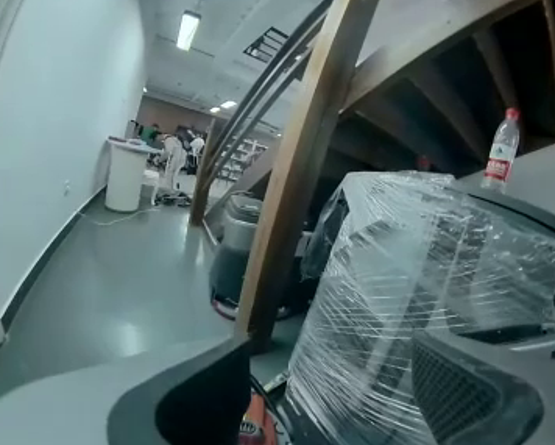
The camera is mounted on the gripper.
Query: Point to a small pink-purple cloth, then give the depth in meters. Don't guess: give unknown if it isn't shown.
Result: unknown
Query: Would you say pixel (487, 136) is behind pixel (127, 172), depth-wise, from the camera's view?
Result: No
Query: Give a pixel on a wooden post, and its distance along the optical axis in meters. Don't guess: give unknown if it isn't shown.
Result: (306, 138), 0.89 m
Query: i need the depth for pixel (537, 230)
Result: About 0.26 m
